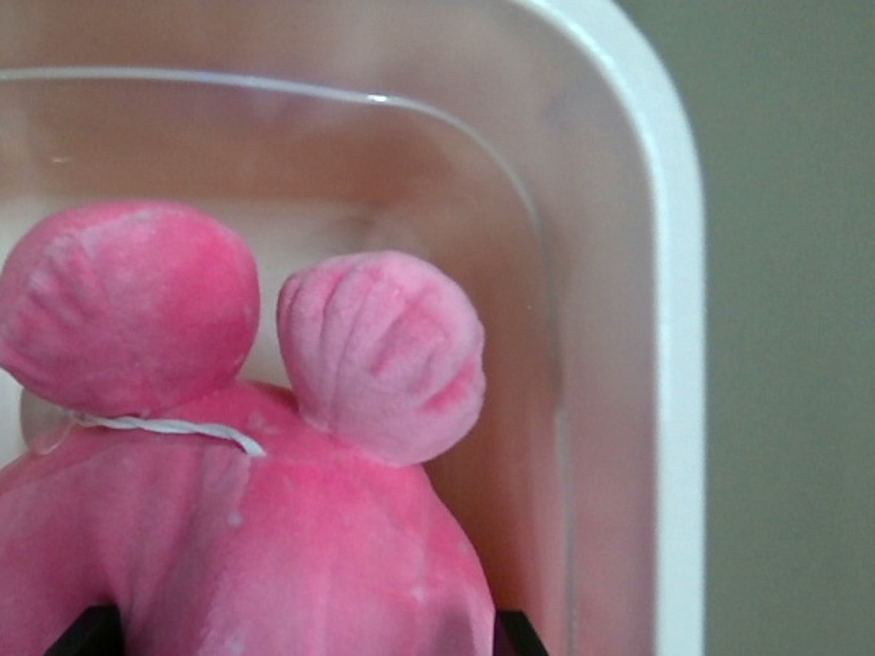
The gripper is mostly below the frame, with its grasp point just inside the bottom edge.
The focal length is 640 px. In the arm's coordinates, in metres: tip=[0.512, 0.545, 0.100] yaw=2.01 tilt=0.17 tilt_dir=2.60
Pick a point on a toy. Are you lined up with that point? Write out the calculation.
Toy: at (287, 575)
Where the gripper would land: (314, 625)
Offset right in the picture ~ -0.007 m
Offset up in the picture ~ 0.020 m
Picture right, in the arm's axes = (cos(yaw), sin(yaw)) = (cos(2.01), sin(2.01)) = (-0.425, 0.905)
Picture up, in the arm's axes = (-sin(yaw), cos(yaw)) = (-0.905, -0.425)
Move = offset right * picture right + offset up * picture up = -0.007 * (-0.425, 0.905) + 0.020 * (-0.905, -0.425) = (-0.015, -0.015) m
Target = tip + move = (0.512, 0.545) + (-0.015, -0.015) = (0.497, 0.530) m
Distance to move = sqrt((-0.015)**2 + (-0.015)**2) = 0.021 m
Lined up (within 0.02 m)? 0.021 >= 0.02, so no
